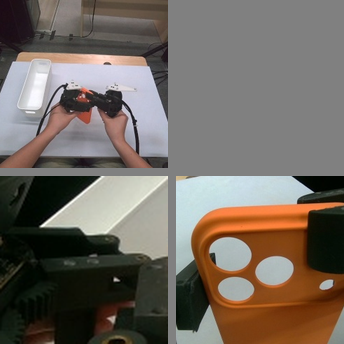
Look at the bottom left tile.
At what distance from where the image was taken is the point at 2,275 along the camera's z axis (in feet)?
0.437

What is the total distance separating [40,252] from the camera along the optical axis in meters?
0.179

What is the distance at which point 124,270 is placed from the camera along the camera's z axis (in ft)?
0.521

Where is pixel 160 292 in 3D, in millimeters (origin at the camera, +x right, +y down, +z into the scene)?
(18, 8, 85)

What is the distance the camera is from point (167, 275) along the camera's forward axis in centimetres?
9.7

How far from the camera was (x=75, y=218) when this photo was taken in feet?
1.290

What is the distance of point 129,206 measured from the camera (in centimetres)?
41.8

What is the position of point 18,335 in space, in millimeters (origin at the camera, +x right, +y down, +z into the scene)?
(-20, 24, 120)

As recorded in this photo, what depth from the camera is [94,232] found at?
0.405m

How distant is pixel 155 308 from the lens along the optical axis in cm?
7.6

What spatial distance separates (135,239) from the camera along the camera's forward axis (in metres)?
0.319

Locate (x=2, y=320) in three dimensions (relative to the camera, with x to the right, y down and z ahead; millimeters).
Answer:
(-25, 20, 124)
